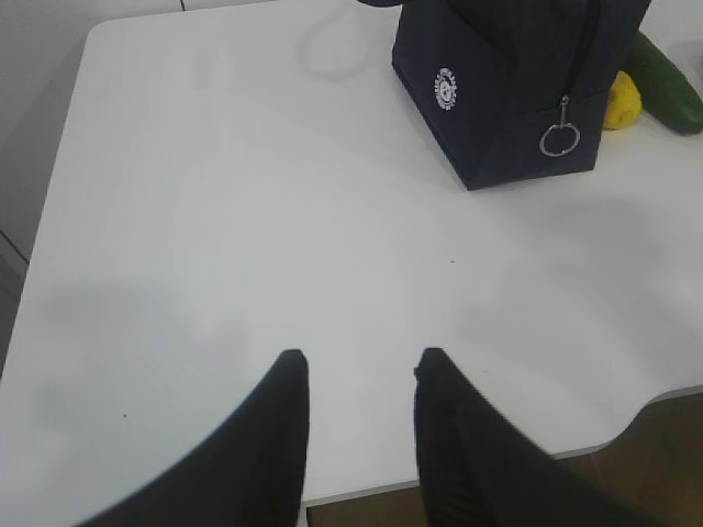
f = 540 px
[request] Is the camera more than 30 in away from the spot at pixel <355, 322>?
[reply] no
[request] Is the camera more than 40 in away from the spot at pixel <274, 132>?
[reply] no
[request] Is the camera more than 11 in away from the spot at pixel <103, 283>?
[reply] yes
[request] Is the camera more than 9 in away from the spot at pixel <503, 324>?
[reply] yes
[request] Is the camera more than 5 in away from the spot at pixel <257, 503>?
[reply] no
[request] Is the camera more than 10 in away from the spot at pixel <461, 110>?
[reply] yes
